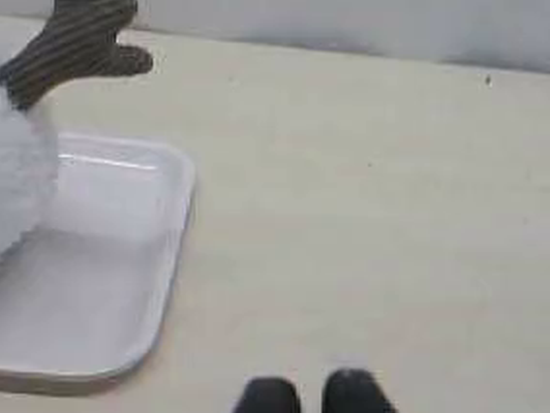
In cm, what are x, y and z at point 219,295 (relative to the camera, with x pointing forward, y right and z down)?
(45.3, -2.6, 4.2)

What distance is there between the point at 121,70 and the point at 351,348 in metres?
0.16

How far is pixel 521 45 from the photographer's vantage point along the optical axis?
2.316 feet

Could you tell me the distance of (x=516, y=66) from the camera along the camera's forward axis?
71.6 centimetres

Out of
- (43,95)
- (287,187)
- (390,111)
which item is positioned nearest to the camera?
(43,95)

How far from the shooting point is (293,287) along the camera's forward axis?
465 millimetres

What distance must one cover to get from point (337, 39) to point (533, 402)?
36.3 cm

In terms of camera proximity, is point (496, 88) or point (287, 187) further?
point (496, 88)

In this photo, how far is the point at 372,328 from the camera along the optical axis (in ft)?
1.46

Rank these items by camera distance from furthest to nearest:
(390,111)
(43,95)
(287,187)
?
(390,111) → (287,187) → (43,95)

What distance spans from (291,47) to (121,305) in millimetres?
327

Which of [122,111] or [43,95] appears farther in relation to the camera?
[122,111]

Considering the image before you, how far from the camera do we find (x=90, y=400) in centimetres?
38.7

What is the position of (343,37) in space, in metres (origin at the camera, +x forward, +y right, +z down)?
(0.706, 0.051, -0.124)

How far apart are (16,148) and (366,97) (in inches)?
12.08

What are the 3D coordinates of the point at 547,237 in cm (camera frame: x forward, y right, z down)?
(53.1, 15.1, 1.7)

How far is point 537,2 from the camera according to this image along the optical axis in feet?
2.26

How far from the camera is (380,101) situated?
2.136ft

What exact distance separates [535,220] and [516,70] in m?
0.21

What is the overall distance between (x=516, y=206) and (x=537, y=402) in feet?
0.53

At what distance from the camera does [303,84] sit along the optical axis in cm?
66.0

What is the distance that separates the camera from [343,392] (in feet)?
0.36

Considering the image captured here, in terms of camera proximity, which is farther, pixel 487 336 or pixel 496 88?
pixel 496 88
